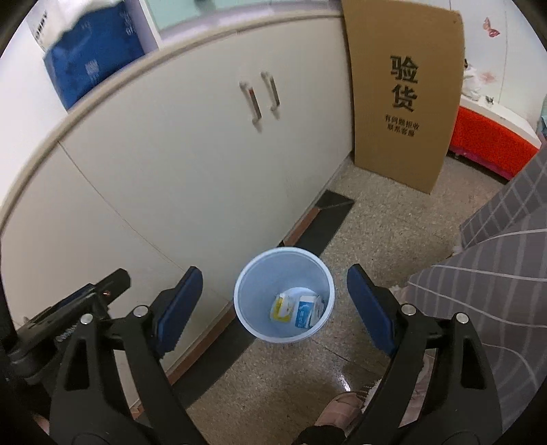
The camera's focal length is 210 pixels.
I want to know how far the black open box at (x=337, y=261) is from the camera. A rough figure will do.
Can't see any black open box
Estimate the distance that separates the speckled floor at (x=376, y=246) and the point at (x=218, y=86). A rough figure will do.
About 0.75 m
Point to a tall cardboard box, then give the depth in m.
(x=403, y=92), 0.59 m
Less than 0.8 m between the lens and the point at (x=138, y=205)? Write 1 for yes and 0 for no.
1
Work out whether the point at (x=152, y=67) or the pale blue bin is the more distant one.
The pale blue bin
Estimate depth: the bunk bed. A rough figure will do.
Bunk bed not found
